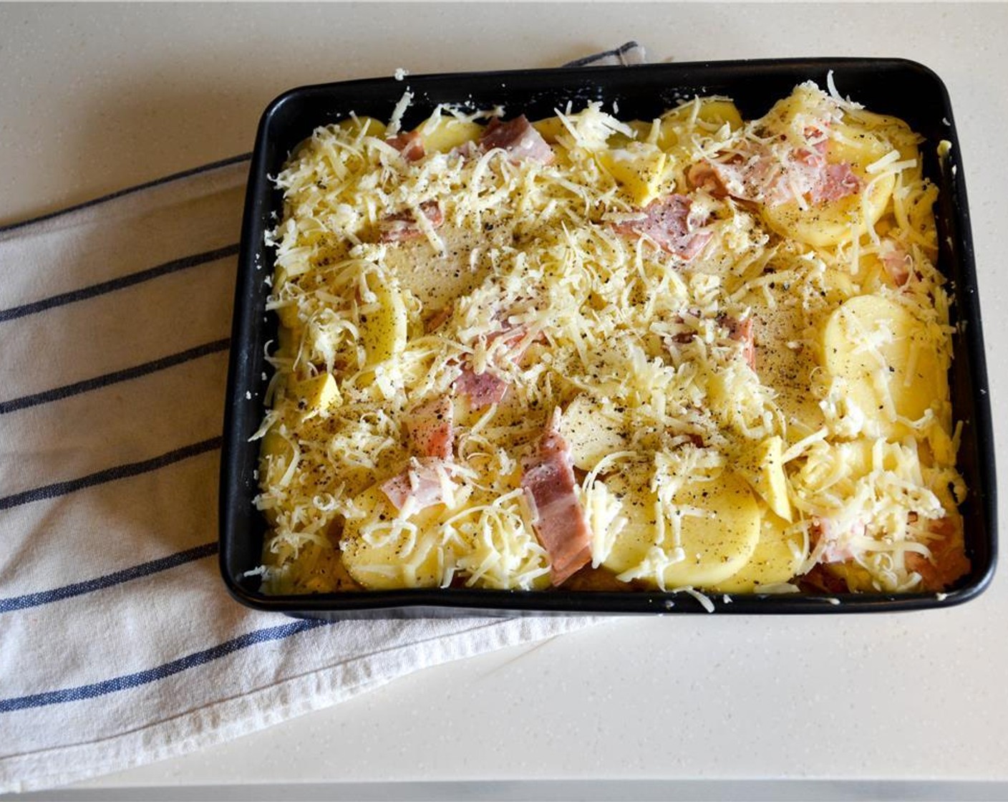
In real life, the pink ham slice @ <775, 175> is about 76 millimetres long.
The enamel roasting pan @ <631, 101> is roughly 322 millimetres across.
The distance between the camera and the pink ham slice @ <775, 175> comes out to 654 millimetres.
